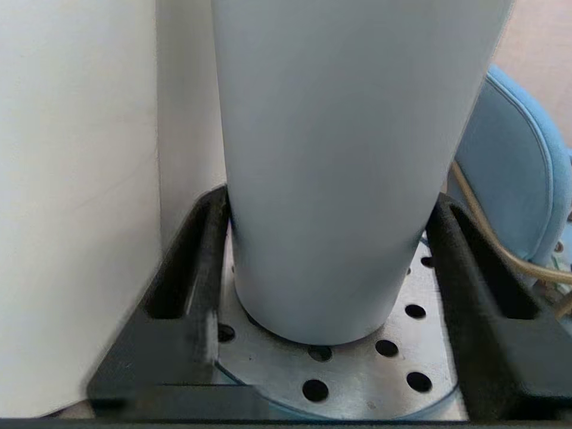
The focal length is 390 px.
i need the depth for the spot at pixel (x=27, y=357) approx. 14.2 centimeters
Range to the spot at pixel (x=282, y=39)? approx. 7.2 centimeters
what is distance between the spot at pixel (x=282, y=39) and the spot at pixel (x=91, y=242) approx. 9.4 centimeters
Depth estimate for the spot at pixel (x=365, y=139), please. approx. 8.1 centimeters
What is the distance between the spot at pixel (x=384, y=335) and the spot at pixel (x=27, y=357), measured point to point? approx. 13.4 centimeters
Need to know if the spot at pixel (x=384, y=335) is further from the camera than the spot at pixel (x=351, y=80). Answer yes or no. yes
